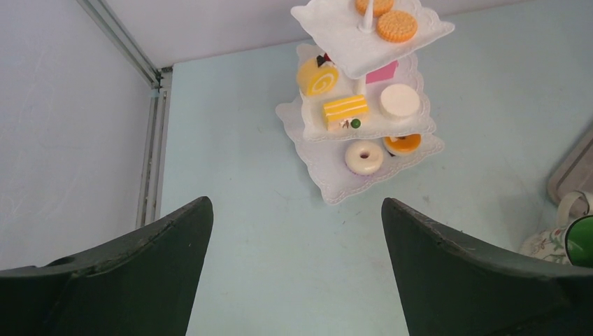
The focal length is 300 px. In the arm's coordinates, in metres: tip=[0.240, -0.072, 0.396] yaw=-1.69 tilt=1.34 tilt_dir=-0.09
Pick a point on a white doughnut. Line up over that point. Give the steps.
White doughnut: pixel (363, 152)
Where the gripper would land: (325, 281)
Error right in the picture ≈ 0.078 m
Error up in the picture ≈ 0.217 m
Picture right, in the arm's axes = (cos(yaw), sin(yaw)) = (cos(-1.69), sin(-1.69)) = (-0.119, -0.993)
Picture up, in the arm's axes = (-sin(yaw), cos(yaw)) = (0.993, -0.119)
Move = error right × picture right + error up × picture up = 0.078 × (-0.119, -0.993) + 0.217 × (0.993, -0.119) = (0.206, -0.103) m
Goal = tip + move = (0.240, -0.072) + (0.206, -0.103) = (0.446, -0.175) m
Distance to move = √(0.206² + (-0.103)²) = 0.230 m
Lined up already (within 0.02 m)? 0.230 ≥ 0.02, so no
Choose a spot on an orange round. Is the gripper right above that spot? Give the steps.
Orange round: pixel (396, 22)
Where the gripper would land: (325, 281)
Error right in the picture ≈ 0.105 m
Error up in the picture ≈ 0.264 m
Picture right, in the arm's axes = (cos(yaw), sin(yaw)) = (cos(-1.69), sin(-1.69)) = (-0.119, -0.993)
Picture up, in the arm's axes = (-sin(yaw), cos(yaw)) = (0.993, -0.119)
Move = error right × picture right + error up × picture up = 0.105 × (-0.119, -0.993) + 0.264 × (0.993, -0.119) = (0.250, -0.136) m
Goal = tip + move = (0.240, -0.072) + (0.250, -0.136) = (0.490, -0.208) m
Distance to move = √(0.250² + (-0.136)²) = 0.285 m
Lined up (within 0.02 m)? 0.285 ≥ 0.02, so no
